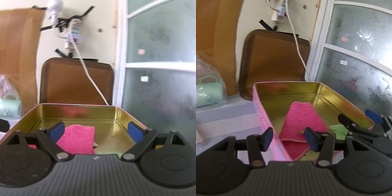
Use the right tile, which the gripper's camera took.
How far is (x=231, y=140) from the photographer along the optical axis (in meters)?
0.079

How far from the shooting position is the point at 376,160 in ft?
0.166

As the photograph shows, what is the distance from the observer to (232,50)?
36.0cm

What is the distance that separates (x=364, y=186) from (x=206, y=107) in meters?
0.416

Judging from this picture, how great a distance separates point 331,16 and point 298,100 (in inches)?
19.06

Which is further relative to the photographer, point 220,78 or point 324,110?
point 324,110

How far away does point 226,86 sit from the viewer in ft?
1.348

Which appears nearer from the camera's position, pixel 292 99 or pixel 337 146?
pixel 337 146

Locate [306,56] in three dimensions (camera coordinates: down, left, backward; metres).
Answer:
(-0.232, -0.069, -0.598)

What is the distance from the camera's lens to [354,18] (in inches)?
14.74

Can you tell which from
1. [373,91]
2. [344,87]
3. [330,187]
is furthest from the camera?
[344,87]

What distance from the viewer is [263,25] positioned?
1.247 ft

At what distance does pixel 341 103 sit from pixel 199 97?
0.505 m

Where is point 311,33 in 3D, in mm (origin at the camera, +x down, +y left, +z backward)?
(-367, -101, -555)

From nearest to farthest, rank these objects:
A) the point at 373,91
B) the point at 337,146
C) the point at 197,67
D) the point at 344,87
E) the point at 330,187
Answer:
the point at 330,187, the point at 337,146, the point at 197,67, the point at 373,91, the point at 344,87

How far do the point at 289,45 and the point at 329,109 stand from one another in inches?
13.28

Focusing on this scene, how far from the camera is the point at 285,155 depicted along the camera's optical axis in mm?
153

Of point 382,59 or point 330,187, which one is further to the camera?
point 382,59

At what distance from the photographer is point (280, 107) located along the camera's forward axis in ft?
1.262

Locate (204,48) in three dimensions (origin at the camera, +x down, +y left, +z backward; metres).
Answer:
(-0.185, 0.319, -0.279)

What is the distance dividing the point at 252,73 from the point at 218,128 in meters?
0.281

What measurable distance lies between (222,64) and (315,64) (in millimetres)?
470

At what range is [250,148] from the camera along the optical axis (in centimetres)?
7.1
